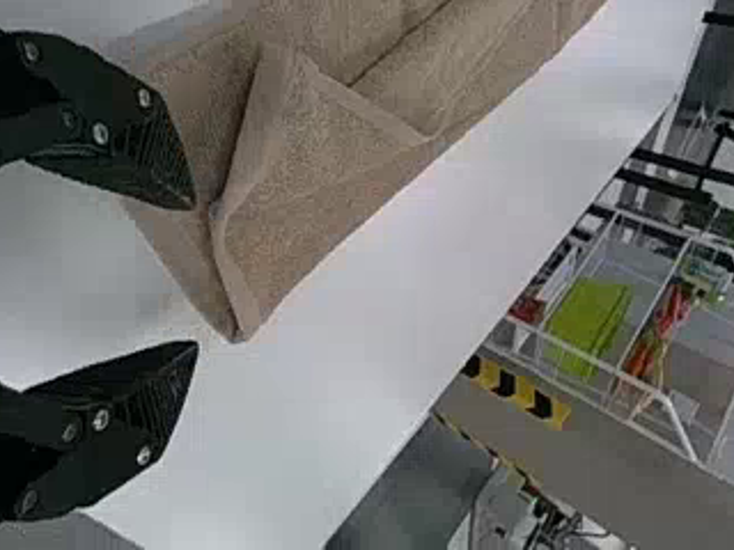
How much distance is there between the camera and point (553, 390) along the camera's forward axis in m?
2.262

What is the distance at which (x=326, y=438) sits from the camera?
1.509ft

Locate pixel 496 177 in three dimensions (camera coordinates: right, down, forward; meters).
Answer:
(0.133, -0.100, 0.510)

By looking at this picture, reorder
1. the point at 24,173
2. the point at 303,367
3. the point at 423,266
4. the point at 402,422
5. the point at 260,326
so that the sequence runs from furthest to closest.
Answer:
the point at 402,422
the point at 423,266
the point at 303,367
the point at 260,326
the point at 24,173

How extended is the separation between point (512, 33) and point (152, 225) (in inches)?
12.52

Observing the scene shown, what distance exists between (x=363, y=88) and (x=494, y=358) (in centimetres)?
226.4

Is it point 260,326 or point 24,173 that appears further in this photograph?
point 260,326

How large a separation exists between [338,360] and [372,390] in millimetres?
94

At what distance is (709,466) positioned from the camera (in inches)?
61.78

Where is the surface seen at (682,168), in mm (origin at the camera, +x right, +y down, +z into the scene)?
(1337, -452, 2081)

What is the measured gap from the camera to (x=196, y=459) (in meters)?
0.328

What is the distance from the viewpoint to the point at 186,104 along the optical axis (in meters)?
0.213

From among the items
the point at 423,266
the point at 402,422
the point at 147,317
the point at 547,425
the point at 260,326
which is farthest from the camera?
the point at 547,425

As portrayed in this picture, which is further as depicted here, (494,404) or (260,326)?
(494,404)

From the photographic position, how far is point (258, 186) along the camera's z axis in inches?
9.82

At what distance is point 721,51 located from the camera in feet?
21.194

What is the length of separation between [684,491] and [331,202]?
2247 millimetres

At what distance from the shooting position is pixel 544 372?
190.6 cm

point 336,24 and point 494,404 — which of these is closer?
point 336,24

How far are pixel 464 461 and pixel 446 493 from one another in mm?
338

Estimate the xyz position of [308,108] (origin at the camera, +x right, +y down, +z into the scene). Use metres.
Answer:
(-0.029, -0.082, 0.246)

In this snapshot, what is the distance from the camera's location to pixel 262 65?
0.227m

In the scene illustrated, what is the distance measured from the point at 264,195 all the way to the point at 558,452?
2518 millimetres
